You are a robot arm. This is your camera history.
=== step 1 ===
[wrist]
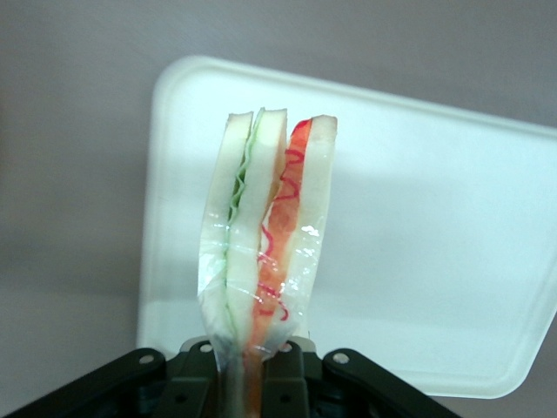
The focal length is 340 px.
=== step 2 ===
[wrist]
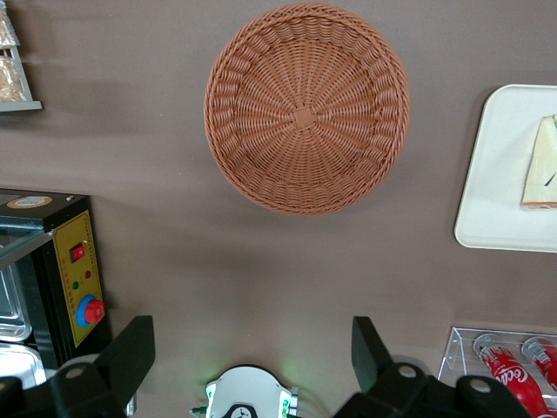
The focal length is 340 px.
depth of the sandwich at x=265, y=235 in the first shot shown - 115 millimeters.
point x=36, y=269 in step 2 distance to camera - 505 millimeters.
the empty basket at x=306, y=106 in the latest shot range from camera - 516 millimeters.
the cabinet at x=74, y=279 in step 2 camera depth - 573 millimeters.
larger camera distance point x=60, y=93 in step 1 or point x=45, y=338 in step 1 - Point x=45, y=338 in step 1.
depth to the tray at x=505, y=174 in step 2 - 537 millimeters.
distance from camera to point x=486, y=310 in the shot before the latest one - 320 millimeters.
